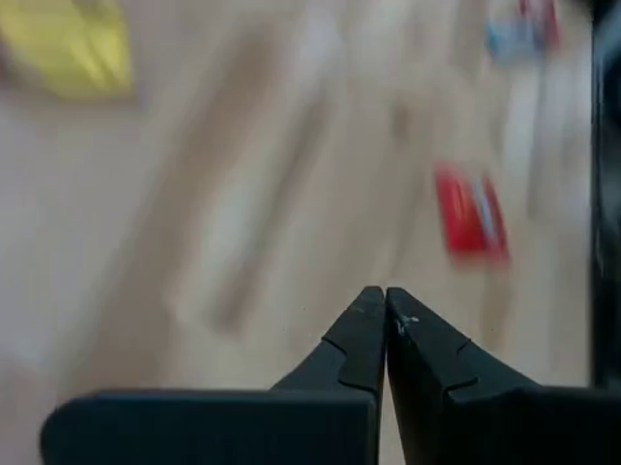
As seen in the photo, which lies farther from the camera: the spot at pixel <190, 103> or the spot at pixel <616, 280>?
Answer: the spot at pixel <616, 280>
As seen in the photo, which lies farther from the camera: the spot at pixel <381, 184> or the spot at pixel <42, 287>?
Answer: the spot at pixel <381, 184>
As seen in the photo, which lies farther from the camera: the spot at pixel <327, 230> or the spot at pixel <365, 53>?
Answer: the spot at pixel <365, 53>
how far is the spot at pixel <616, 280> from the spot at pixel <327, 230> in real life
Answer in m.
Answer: approx. 0.312 m
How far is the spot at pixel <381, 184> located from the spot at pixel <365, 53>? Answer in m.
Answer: approx. 0.132 m
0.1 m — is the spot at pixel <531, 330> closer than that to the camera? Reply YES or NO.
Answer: NO
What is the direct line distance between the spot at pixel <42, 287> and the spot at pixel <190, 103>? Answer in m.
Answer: approx. 0.148 m
